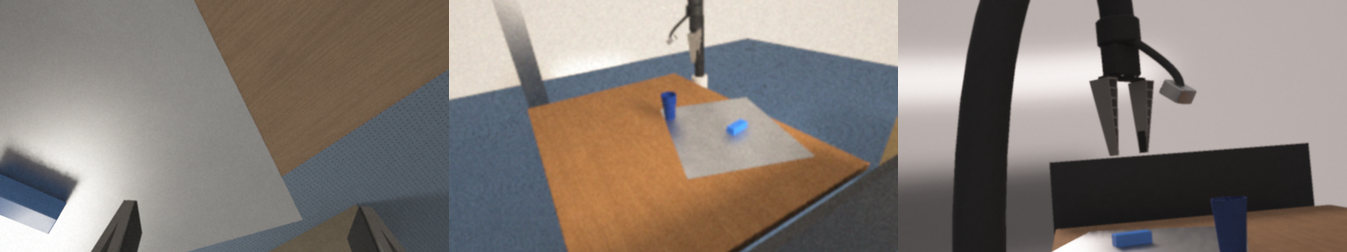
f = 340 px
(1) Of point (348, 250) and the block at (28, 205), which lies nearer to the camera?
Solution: Closer: the block at (28, 205)
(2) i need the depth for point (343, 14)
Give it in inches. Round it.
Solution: Its depth is about 11 inches.
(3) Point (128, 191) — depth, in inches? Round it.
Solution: Looks like 15 inches.
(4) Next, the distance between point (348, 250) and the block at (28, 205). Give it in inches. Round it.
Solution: Just about 58 inches.
